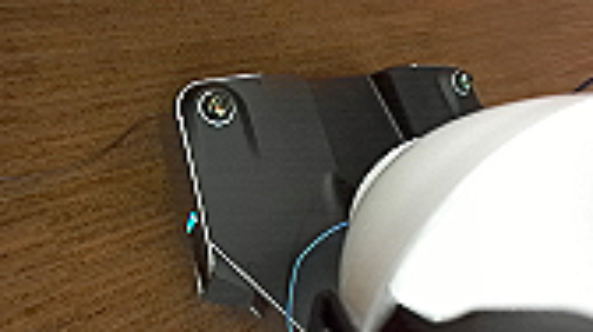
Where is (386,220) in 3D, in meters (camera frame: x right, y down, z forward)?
(0.039, 0.024, 0.140)

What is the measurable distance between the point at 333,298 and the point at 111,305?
68.9 cm

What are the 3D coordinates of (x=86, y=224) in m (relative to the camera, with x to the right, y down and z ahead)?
(-0.424, 0.118, 0.648)

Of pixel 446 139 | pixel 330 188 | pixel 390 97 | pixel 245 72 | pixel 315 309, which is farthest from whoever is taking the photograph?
pixel 245 72

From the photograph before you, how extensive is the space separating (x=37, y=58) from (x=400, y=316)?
2.891 ft

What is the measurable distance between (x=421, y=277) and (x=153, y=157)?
0.691 meters

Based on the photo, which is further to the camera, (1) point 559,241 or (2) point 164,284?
(2) point 164,284

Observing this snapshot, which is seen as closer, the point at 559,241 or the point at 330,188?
the point at 559,241

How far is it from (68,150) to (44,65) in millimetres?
196

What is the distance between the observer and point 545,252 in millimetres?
129

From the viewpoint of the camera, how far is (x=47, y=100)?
26.86 inches

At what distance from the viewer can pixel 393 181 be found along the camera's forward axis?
0.496ft

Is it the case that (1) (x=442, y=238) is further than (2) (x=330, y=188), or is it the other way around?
(2) (x=330, y=188)

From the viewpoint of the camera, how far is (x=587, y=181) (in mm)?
130

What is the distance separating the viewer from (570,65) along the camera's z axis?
1.297 meters

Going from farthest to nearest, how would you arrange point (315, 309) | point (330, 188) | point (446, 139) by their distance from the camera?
point (330, 188), point (446, 139), point (315, 309)

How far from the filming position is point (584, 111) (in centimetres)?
12.1

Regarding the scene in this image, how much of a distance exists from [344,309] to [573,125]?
0.370 feet

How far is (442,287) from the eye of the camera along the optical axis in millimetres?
123

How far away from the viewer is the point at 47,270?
24.37 inches

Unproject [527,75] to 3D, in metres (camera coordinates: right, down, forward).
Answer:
(0.862, -0.337, 1.194)

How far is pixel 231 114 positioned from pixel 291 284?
0.259m

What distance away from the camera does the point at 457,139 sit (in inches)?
5.54
